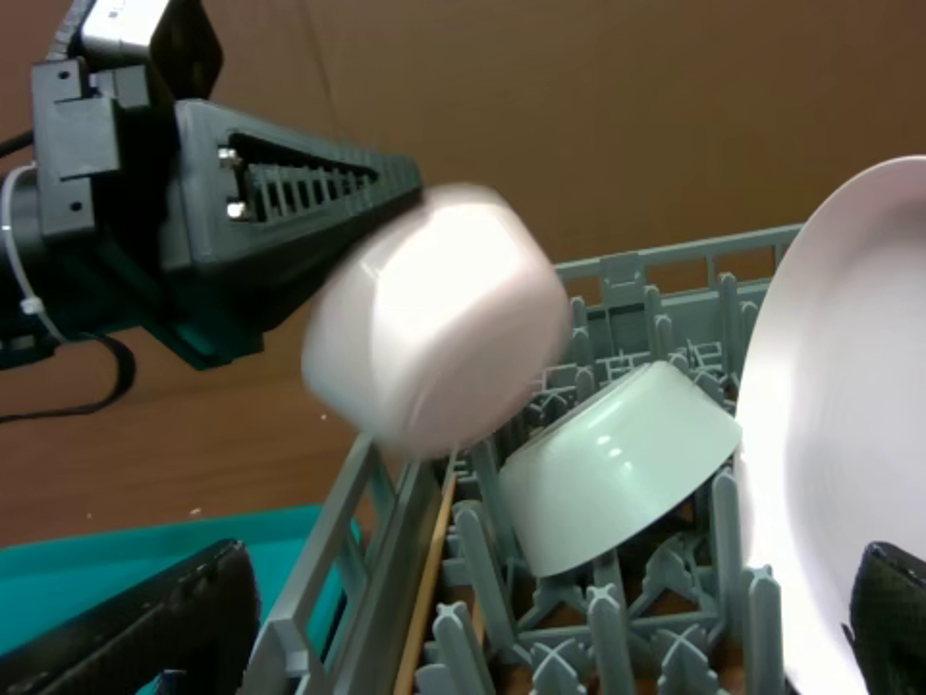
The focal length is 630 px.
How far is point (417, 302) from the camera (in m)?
0.199
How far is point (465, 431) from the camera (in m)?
0.224
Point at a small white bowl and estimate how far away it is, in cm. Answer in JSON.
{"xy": [624, 456], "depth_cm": 23.9}
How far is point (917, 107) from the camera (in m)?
0.544
